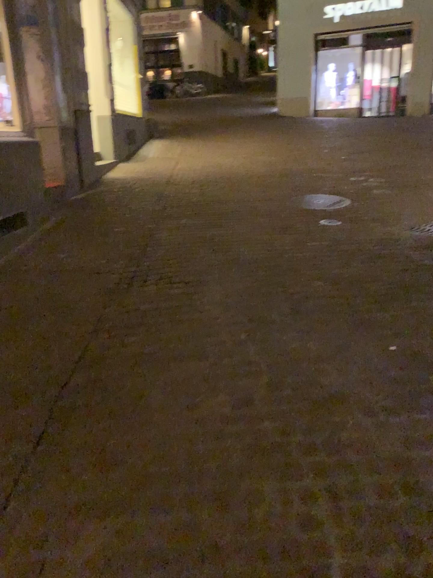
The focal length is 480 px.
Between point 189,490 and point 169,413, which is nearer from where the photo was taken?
point 189,490

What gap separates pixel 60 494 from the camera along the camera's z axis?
169 cm

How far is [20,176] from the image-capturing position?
14.8ft

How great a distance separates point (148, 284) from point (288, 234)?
157cm

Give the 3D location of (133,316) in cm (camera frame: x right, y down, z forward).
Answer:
(-52, 21, 300)

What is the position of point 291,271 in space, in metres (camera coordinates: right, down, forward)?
(0.57, -0.09, 3.58)

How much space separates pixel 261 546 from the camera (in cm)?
146

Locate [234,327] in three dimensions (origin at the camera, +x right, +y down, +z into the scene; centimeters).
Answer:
(11, 26, 280)

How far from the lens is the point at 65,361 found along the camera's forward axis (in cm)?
253

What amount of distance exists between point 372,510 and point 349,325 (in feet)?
4.36

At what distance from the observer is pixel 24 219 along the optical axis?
473 centimetres

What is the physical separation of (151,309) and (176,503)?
5.20ft

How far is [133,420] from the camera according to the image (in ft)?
6.74

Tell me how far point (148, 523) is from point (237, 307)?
5.43 ft

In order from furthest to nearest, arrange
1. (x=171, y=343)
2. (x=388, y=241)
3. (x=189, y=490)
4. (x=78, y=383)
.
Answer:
(x=388, y=241)
(x=171, y=343)
(x=78, y=383)
(x=189, y=490)

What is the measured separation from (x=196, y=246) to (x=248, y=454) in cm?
257

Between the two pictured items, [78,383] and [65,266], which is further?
[65,266]

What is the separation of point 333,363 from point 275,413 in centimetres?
52

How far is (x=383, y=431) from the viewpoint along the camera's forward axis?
6.42 ft

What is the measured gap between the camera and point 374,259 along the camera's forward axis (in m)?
3.76

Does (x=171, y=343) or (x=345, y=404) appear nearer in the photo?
(x=345, y=404)

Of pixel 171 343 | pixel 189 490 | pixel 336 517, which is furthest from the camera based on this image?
pixel 171 343

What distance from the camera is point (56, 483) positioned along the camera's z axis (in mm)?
1744
